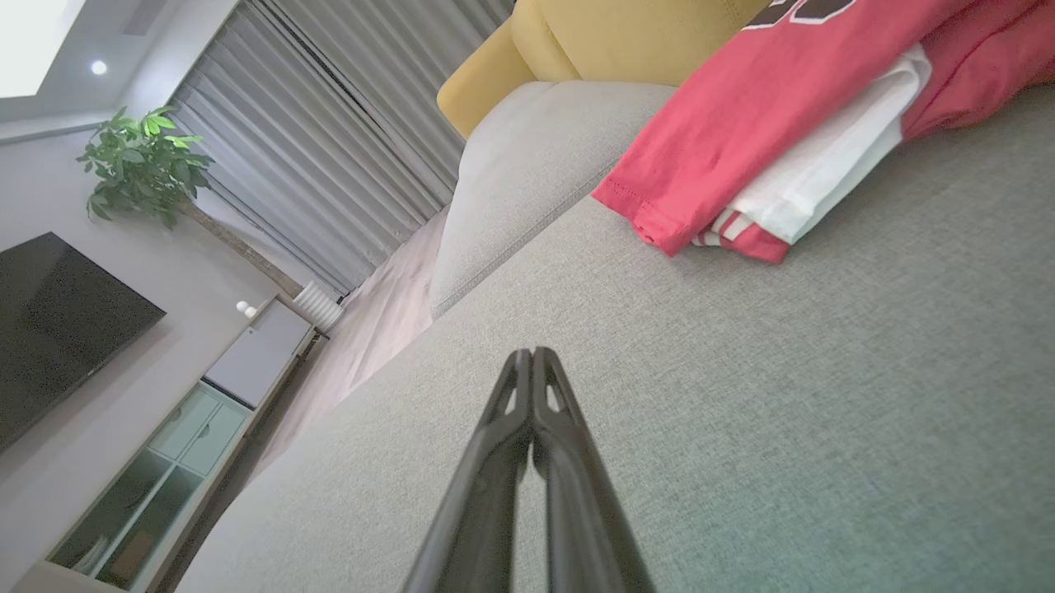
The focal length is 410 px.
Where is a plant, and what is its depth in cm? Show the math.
Location: (140, 165)
Edge pixels: (96, 215), (179, 133)
Size in the image = √((179 − 96)² + (215 − 133)²) = 117 px
Actual size ≈ 78.8 cm
Depth = focal length × actual size ÷ size in the image = 410 × 78.8 ÷ 117 = 276.1 cm
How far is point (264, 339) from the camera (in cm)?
260.6
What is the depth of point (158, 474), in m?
1.768
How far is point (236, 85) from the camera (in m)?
3.147
